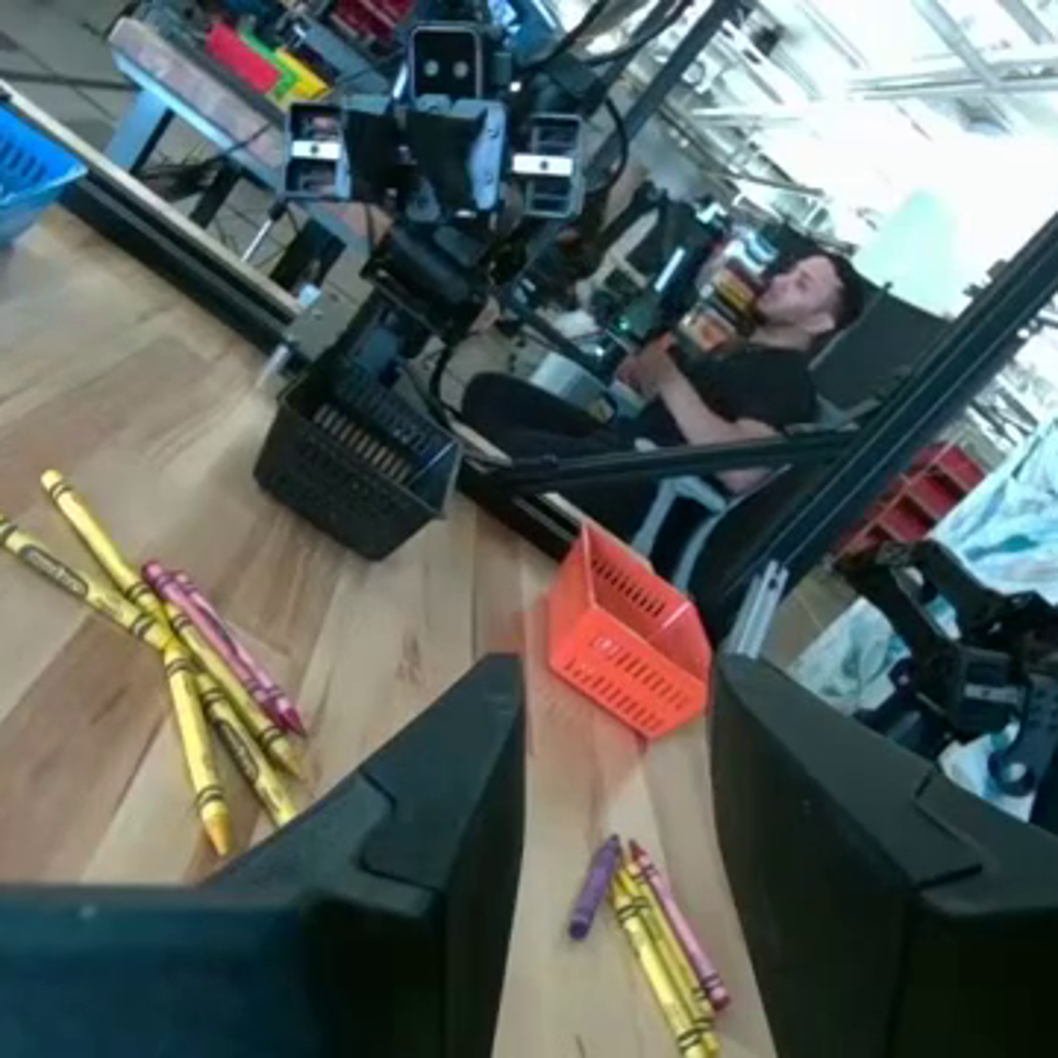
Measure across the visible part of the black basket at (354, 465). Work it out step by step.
Real span ~ 10.4 cm
Edge pixels: (280, 410), (439, 516)
Span in pixels = sqrt((439 - 280)**2 + (516 - 410)**2) = 191 px
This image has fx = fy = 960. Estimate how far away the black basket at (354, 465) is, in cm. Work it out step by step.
Distance = focal length * real span / span in pixels = 960 * 10.4 / 191 = 52.3 cm
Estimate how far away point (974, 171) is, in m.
3.920
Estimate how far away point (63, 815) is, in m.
0.286
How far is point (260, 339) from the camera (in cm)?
72.4
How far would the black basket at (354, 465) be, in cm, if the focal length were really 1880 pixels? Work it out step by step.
Distance = focal length * real span / span in pixels = 1880 * 10.4 / 191 = 102.4 cm
